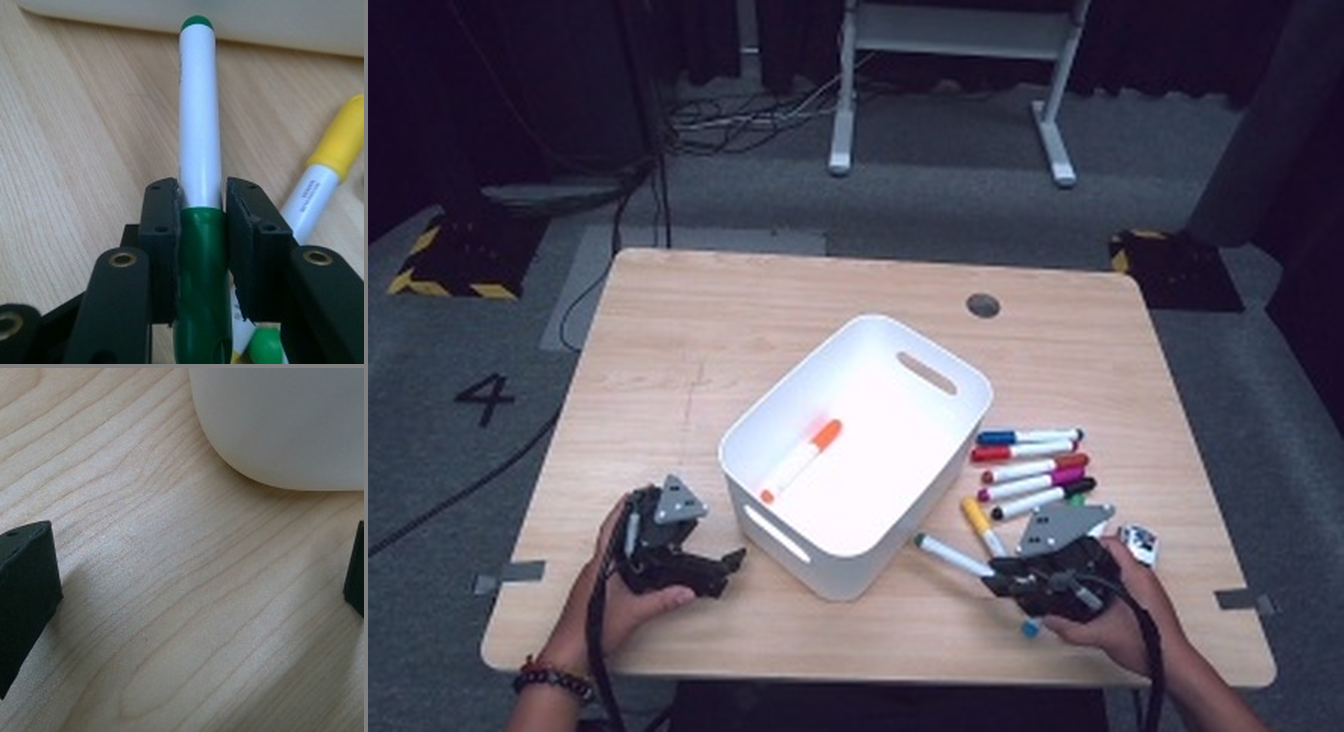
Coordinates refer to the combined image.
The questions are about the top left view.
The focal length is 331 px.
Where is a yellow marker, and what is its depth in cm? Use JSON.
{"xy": [333, 169], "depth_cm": 13.5}
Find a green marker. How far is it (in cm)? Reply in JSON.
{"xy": [199, 137], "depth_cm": 11.7}
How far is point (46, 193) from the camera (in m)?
0.146
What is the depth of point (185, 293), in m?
0.088
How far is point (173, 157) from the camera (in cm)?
15.3
